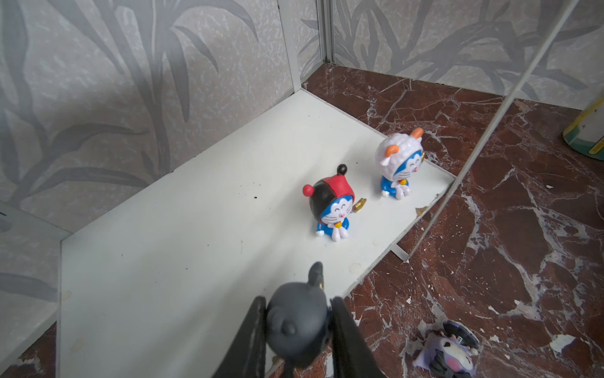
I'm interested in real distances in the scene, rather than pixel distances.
The vector from the spot at pixel (93, 196) to the spot at pixel (111, 231) has a length of 22 cm.
Seen from the camera, of the spot at pixel (173, 295) and the spot at pixel (93, 196) the further one is the spot at pixel (93, 196).
The depth at the spot at pixel (129, 279) is 16 cm.
The estimated depth of the spot at pixel (120, 350) from the camera is 14 cm.
A straight line from the spot at pixel (120, 350) to the spot at pixel (173, 295) would be 4 cm long.
